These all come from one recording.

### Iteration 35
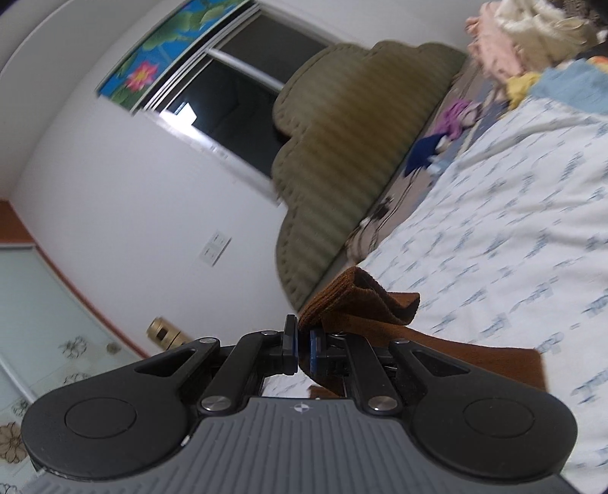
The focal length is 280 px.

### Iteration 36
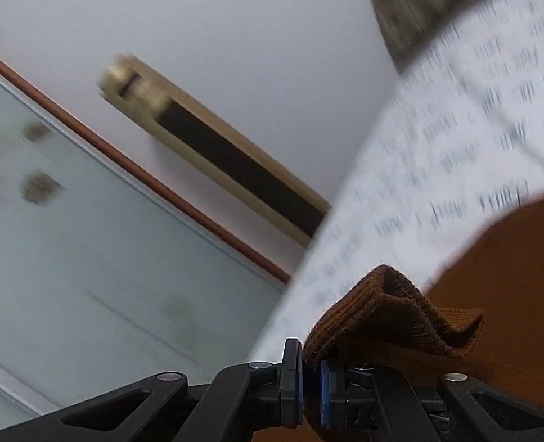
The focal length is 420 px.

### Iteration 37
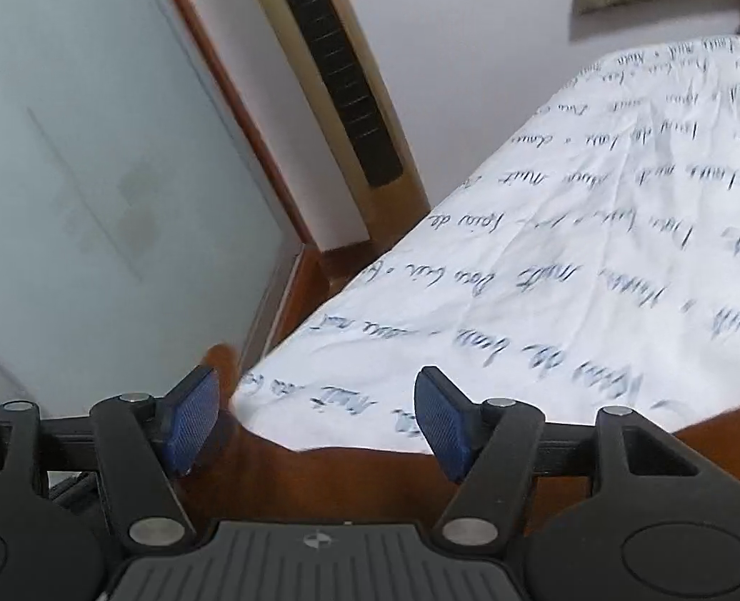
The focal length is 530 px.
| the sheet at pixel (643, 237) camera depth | 1.0 feet. |
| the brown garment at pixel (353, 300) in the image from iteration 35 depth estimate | 0.4 feet. |
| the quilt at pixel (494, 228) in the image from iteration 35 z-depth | 1.1 feet. |
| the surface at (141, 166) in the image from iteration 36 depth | 4.1 feet. |
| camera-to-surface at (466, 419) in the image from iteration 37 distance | 0.3 feet. |
